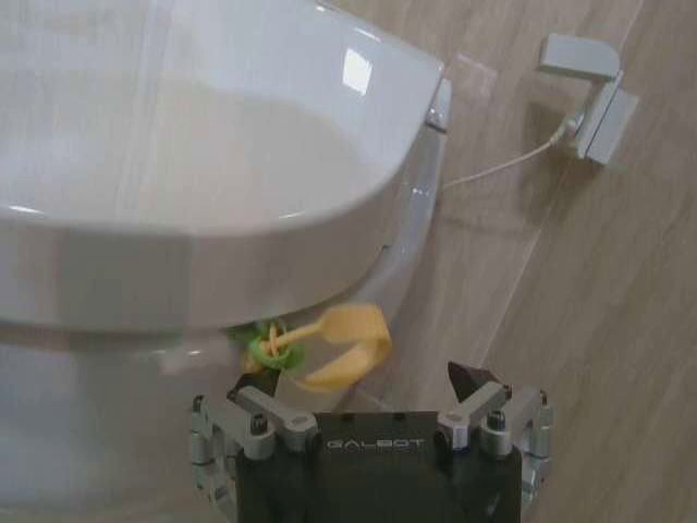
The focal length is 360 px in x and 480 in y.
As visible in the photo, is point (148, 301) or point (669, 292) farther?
point (669, 292)

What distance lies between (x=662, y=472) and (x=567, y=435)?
138 mm

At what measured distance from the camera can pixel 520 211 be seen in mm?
723

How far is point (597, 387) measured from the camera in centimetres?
42.6

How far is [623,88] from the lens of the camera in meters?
0.601

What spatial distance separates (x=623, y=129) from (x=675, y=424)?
1.272 feet

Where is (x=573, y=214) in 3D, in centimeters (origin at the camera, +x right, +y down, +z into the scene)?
(39.3, -7.3, 62.8)

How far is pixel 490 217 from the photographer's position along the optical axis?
73.8 cm

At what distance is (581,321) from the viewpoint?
50.1 centimetres

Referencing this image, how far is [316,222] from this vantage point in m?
0.187

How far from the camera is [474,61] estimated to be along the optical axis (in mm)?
712

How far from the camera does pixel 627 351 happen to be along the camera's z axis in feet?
1.306

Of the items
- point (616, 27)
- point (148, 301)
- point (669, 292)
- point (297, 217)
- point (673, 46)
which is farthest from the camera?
point (616, 27)

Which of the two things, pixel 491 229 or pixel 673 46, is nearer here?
pixel 673 46

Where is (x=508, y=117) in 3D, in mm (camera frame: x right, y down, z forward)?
(315, -231, 717)

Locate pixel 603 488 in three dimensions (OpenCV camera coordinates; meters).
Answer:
(0.262, 0.173, 0.367)

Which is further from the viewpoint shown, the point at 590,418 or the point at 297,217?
the point at 590,418

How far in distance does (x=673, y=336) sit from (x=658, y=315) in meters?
0.030

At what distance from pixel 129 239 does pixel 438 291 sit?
71.2 centimetres

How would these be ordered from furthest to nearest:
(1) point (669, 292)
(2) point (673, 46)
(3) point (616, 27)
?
(3) point (616, 27) → (2) point (673, 46) → (1) point (669, 292)

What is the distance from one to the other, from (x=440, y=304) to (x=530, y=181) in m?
0.265

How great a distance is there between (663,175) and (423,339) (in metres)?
0.476

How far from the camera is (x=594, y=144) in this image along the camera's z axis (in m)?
0.578
